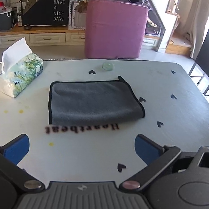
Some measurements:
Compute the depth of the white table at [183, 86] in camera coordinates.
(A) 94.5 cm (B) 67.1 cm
B
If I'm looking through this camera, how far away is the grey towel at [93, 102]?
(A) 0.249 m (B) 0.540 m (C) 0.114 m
B
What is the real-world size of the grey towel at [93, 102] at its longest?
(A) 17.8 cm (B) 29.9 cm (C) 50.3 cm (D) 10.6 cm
B
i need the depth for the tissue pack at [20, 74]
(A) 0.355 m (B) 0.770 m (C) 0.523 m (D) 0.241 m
C
